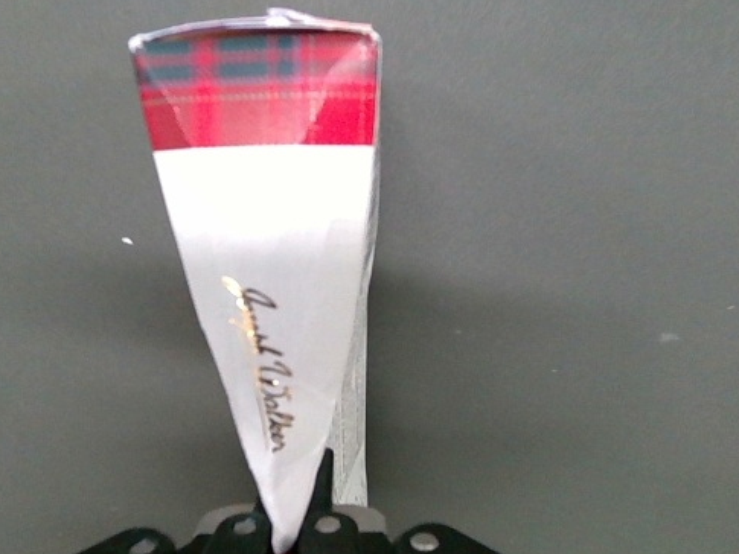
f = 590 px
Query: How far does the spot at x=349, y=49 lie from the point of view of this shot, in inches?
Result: About 4.2 in.
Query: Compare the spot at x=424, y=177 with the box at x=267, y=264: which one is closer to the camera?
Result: The box at x=267, y=264.
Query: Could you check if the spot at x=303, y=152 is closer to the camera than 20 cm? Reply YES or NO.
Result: YES.
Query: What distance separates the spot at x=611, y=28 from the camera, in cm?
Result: About 20.5 cm.
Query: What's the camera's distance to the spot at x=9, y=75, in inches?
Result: About 7.9 in.
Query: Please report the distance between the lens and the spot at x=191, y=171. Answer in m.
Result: About 0.109 m.
